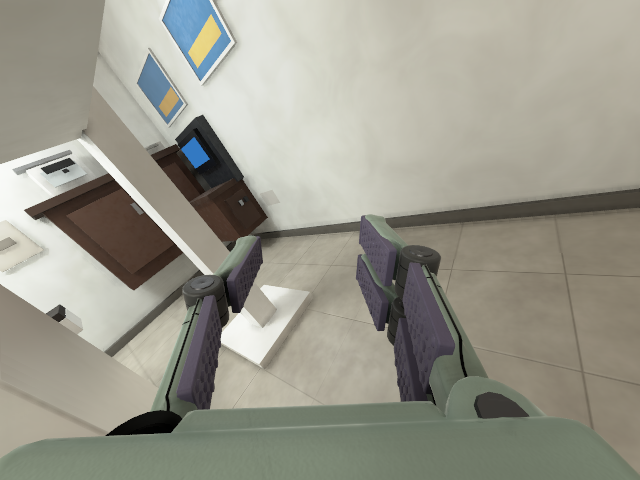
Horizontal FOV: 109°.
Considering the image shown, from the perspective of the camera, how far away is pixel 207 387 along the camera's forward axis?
2.51 inches

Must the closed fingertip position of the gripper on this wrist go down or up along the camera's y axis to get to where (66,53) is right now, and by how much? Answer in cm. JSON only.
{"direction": "up", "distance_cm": 47.5}

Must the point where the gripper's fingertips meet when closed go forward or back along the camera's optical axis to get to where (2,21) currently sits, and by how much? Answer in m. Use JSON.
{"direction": "forward", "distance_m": 0.297}

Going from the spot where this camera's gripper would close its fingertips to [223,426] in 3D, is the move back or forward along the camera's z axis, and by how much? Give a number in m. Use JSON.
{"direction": "back", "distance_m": 0.093}

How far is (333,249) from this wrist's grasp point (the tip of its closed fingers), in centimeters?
200.7

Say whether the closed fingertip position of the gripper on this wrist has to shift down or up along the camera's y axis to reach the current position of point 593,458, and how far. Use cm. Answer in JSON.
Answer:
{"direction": "down", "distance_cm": 1.6}

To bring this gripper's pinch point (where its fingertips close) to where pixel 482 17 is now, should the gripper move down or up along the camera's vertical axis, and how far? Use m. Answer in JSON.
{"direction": "up", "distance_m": 0.984}

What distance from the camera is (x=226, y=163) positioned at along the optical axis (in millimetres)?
2469

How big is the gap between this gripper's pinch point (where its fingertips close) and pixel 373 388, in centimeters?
111.8

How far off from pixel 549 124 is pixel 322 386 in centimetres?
167.7

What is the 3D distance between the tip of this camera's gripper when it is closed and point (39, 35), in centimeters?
82.5

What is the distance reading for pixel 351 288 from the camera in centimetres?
159.6

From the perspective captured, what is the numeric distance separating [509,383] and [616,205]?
110.3cm

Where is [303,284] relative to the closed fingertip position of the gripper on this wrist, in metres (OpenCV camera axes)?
(-0.131, 0.355, 1.773)

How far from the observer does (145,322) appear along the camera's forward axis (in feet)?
8.827

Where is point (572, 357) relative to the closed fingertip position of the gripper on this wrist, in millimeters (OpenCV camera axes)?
(878, 394, 668)

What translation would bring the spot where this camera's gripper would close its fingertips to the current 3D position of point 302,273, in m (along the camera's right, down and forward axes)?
(-0.150, 0.285, 1.916)

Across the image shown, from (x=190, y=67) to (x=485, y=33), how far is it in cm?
215.6

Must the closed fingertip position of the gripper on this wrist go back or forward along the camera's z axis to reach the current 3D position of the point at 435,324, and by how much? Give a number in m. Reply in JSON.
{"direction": "back", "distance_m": 0.074}

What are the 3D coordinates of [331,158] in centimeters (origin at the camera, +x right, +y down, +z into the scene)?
(9.3, -65.9, 186.5)
